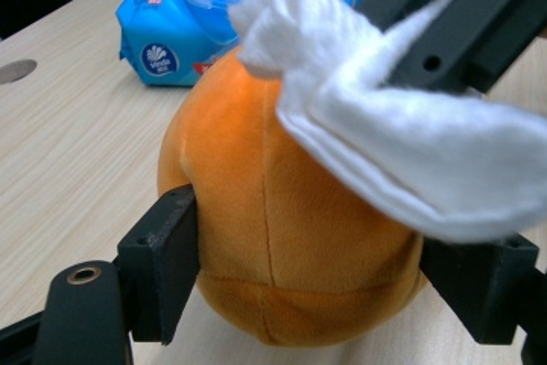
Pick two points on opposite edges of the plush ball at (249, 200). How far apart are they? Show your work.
True span ≈ 7.5 cm
Endpoints: (174, 118), (369, 329)
Apparent span = √((369 − 174)² + (329 − 118)²) = 287 px
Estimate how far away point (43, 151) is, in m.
0.267
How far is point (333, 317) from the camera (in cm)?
8.1
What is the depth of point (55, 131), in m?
0.282
